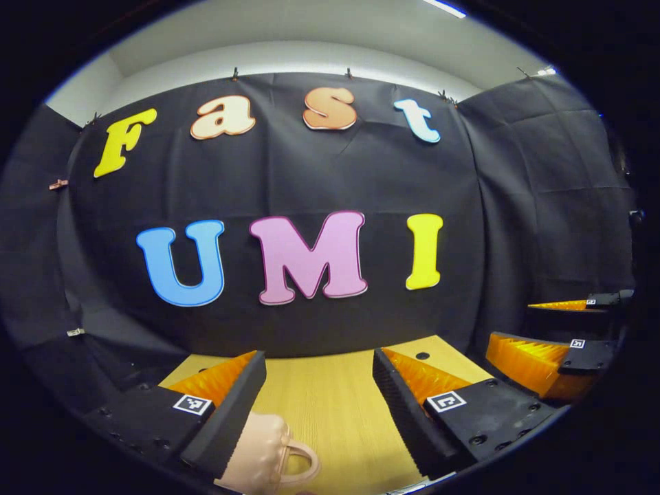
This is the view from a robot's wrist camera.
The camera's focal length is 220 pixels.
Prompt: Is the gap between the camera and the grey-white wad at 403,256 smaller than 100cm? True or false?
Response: There isn't a grey-white wad in this view.

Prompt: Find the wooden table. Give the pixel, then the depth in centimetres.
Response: 324,405, 46.9cm

